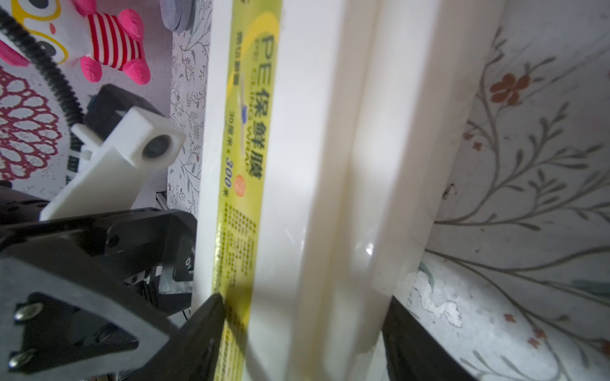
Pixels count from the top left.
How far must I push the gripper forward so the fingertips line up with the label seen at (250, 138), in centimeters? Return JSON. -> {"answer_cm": 1.0}
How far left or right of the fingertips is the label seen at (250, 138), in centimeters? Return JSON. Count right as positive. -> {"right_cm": -1.9}
